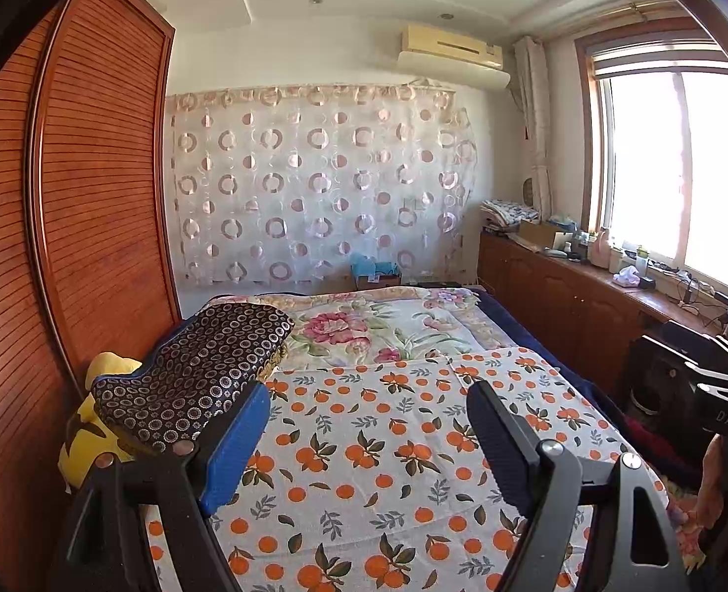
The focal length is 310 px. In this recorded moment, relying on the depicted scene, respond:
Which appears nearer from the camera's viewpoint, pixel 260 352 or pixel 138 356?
pixel 260 352

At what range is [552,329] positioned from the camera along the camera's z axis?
1710 mm

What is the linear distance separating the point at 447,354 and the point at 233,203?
186.1cm

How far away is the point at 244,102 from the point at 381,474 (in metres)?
2.451

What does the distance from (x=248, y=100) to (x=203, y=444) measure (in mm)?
2485

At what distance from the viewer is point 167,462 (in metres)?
0.063

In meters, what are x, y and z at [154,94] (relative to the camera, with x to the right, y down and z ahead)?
(-0.907, -0.886, 0.874)

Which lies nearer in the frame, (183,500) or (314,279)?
(183,500)

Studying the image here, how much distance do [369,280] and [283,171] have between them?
1054 millimetres

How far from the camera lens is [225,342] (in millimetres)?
423

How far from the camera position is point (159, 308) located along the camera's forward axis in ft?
3.700

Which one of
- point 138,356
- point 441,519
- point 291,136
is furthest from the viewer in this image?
point 291,136

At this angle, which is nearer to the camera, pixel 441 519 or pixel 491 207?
pixel 441 519

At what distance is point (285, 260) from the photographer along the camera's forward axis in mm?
2318

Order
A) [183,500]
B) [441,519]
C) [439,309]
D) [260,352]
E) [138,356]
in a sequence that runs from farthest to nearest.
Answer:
1. [439,309]
2. [138,356]
3. [260,352]
4. [441,519]
5. [183,500]

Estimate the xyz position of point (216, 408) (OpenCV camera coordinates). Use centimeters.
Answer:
(-17.7, 13.2, 31.7)

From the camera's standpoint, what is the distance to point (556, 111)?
1799 millimetres

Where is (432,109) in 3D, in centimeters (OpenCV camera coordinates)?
(54.6, -152.3, 211.4)

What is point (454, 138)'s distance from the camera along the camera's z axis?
222.2 centimetres

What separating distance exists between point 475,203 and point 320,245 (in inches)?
53.37

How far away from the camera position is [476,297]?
68.00 inches

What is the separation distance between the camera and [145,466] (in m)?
0.060

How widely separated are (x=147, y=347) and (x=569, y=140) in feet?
9.640
